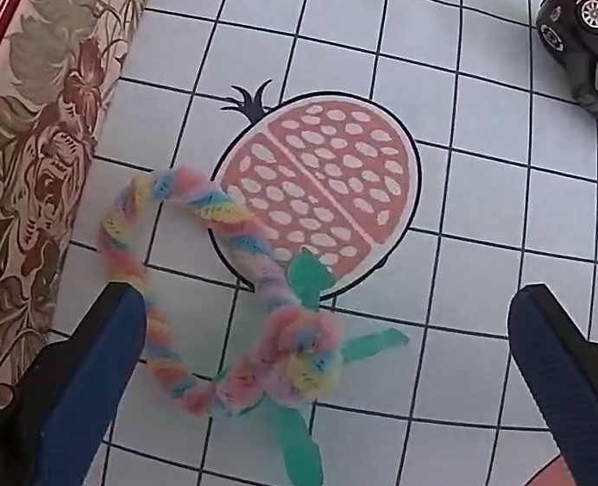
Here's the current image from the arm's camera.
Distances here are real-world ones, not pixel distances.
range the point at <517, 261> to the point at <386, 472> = 8 cm
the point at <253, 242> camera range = 15 cm
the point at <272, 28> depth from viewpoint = 17 cm
